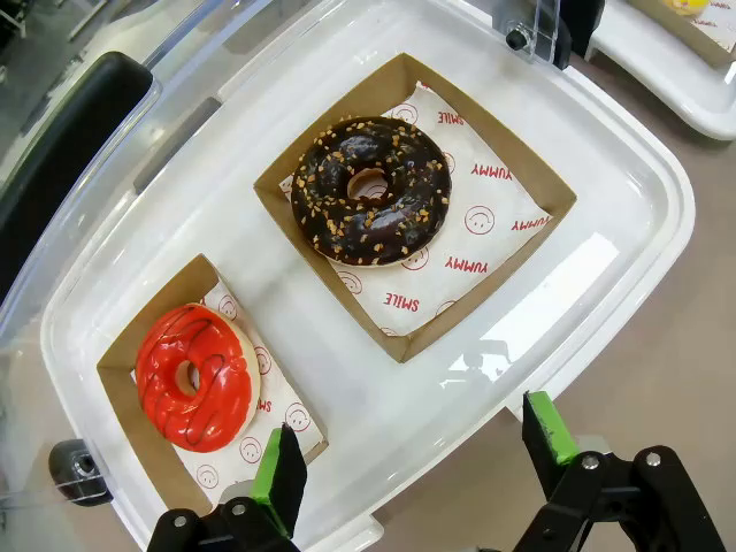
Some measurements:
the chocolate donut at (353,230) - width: 8.8 cm.
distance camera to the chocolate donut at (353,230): 21.7 cm.
